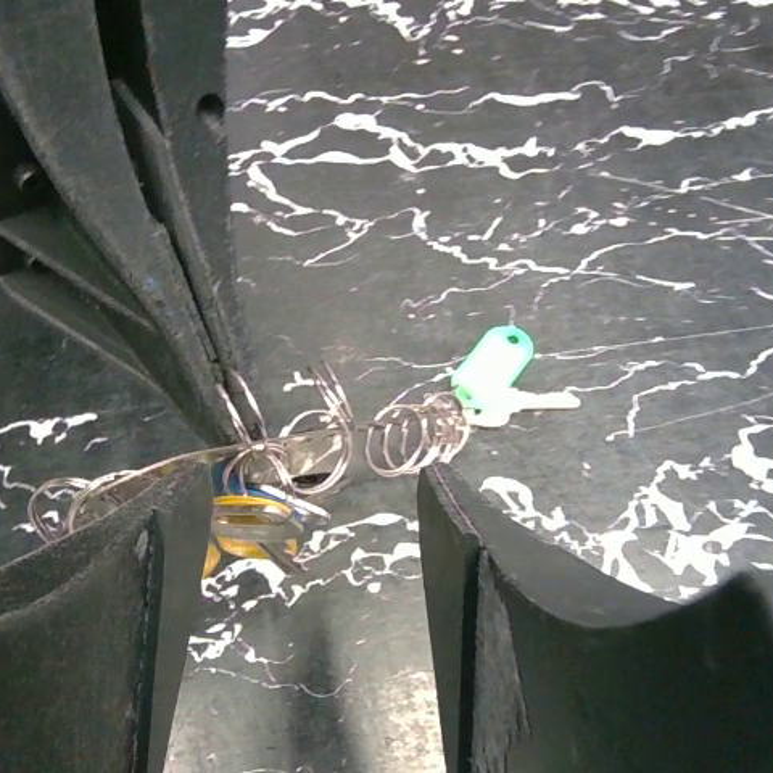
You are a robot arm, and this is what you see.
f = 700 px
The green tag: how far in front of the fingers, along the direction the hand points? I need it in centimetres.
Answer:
12 centimeters.
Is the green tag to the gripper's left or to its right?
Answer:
Right.
